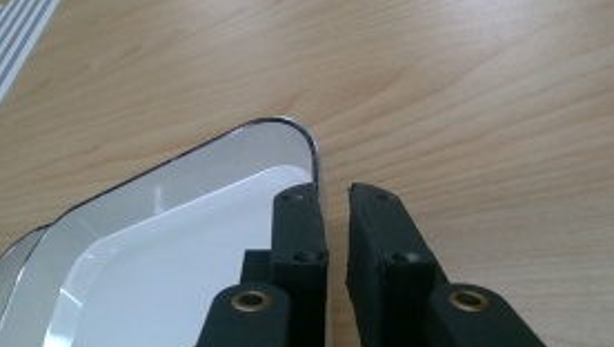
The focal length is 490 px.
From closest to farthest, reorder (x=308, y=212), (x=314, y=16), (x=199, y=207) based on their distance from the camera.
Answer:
(x=308, y=212), (x=199, y=207), (x=314, y=16)

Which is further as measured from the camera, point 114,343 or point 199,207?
point 199,207

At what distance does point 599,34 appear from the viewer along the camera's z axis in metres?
0.19

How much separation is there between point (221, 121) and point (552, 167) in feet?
0.52

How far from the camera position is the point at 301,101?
23.9 cm

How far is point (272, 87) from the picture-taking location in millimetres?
255

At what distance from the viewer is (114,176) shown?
0.26 meters

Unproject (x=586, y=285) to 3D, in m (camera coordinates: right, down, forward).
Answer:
(0.081, 0.033, 0.140)

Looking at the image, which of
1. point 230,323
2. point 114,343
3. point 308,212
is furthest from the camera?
point 114,343

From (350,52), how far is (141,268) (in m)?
0.14

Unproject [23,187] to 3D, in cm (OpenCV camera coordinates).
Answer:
(-17.8, 0.9, 29.7)

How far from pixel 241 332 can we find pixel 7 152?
34.1cm

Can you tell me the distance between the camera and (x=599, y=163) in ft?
0.53

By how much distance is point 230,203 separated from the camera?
21.2 centimetres

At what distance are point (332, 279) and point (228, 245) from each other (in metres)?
0.05

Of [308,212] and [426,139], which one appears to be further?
[426,139]

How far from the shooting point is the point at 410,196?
0.598ft

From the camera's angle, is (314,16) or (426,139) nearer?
(426,139)

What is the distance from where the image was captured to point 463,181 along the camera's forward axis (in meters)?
0.18

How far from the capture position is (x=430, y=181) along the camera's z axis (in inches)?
7.19

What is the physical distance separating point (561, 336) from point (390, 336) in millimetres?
84

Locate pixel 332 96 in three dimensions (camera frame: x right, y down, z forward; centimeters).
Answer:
(1.2, -3.6, 23.3)

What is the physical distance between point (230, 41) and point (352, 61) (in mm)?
94
